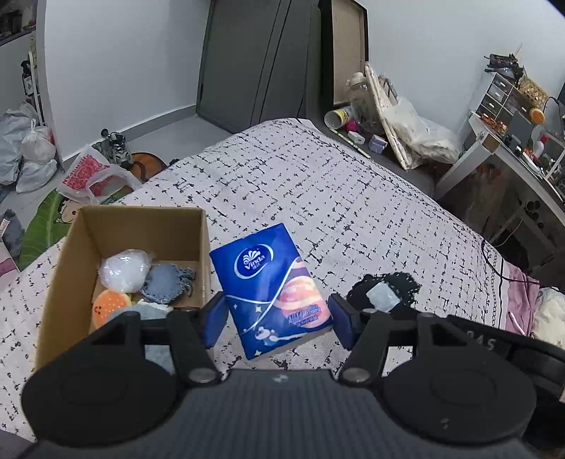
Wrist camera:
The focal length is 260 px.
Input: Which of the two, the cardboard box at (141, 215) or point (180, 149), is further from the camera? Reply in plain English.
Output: Depth comparison of the cardboard box at (141, 215) and point (180, 149): the farther is point (180, 149).
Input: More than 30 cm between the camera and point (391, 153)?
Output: Yes.
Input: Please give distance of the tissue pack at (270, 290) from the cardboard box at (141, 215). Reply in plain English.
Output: distance from the tissue pack at (270, 290) to the cardboard box at (141, 215) is roughly 19.4 cm
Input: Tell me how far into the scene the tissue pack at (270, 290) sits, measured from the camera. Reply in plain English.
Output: The distance between the lens and the tissue pack at (270, 290) is 13.6 cm.
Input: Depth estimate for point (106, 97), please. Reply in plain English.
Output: From where the picture was taken, point (106, 97) is about 92.8 cm away.
